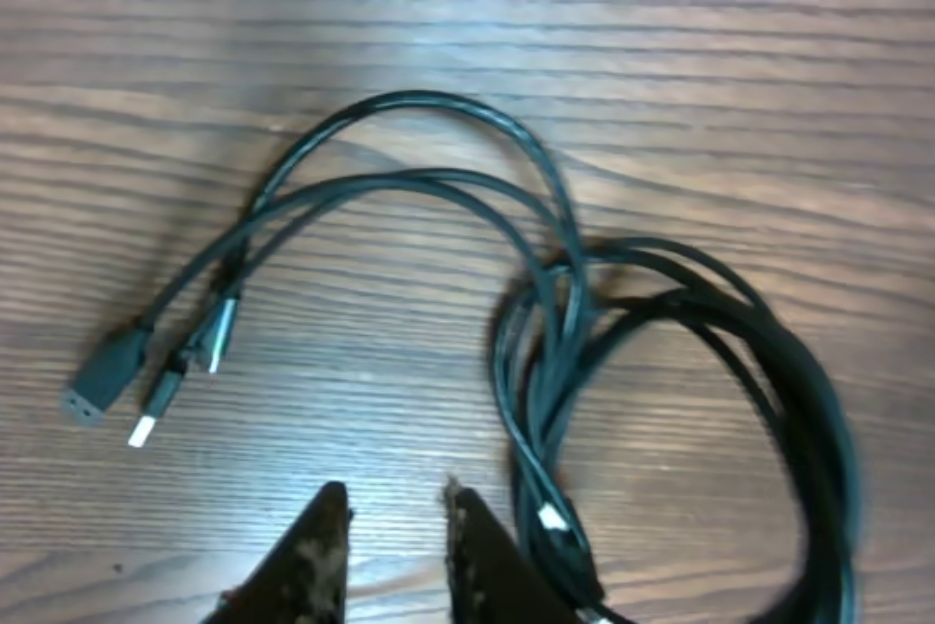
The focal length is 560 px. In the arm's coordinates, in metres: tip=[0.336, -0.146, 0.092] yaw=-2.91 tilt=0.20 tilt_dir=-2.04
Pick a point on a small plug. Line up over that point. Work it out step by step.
Small plug: pixel (109, 371)
Where the gripper would land: (364, 321)
Error right in the image ≈ -0.081 m
Error up in the image ≈ -0.012 m
Image right, in the arm's axes = (cos(yaw), sin(yaw)) = (cos(-2.91), sin(-2.91)) = (-0.973, -0.230)
Image up, in the arm's axes = (-sin(yaw), cos(yaw)) = (0.230, -0.973)
Move = error right * image right + error up * image up = -0.081 * (-0.973, -0.230) + (-0.012) * (0.230, -0.973) = (0.076, 0.030) m
Target = tip + move = (0.336, -0.146) + (0.076, 0.030) = (0.412, -0.116) m
Length of the move = sqrt(0.076^2 + 0.030^2) = 0.082 m
Lined up already (within 0.02 m)? 0.082 >= 0.02, so no
